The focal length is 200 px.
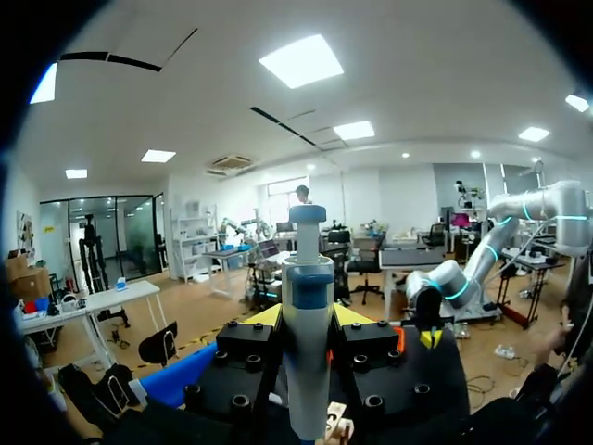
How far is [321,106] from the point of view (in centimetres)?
213.4

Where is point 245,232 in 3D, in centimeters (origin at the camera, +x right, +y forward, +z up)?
(-91.5, 284.9, 0.3)

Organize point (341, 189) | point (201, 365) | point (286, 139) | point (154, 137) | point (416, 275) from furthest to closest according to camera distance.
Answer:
point (341, 189) → point (286, 139) → point (154, 137) → point (416, 275) → point (201, 365)

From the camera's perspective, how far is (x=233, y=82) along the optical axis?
56.36 inches

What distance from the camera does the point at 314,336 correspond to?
0.266 feet

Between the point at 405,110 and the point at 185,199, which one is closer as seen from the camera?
the point at 405,110

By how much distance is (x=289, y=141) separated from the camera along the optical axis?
327.7 cm

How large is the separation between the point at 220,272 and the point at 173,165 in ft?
9.288

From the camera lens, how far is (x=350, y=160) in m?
4.380

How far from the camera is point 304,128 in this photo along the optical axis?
279.1 cm

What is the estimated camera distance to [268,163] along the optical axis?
14.557 ft

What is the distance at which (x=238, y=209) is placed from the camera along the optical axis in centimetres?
569.7

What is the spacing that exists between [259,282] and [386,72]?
10.023 feet

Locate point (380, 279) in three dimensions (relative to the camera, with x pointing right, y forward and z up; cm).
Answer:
(131.4, 326.2, -83.7)

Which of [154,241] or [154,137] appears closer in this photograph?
[154,137]

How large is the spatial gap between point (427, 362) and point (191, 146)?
3.808m

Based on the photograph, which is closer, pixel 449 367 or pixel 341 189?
pixel 449 367

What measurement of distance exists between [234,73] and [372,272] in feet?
9.438

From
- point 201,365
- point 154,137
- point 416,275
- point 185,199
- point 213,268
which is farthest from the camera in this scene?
point 213,268

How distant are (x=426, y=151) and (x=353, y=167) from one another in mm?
2049

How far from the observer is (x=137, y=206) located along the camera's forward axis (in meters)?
3.998

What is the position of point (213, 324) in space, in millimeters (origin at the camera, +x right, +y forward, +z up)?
(-1186, 2126, -1172)

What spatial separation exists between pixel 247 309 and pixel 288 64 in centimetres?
299.9
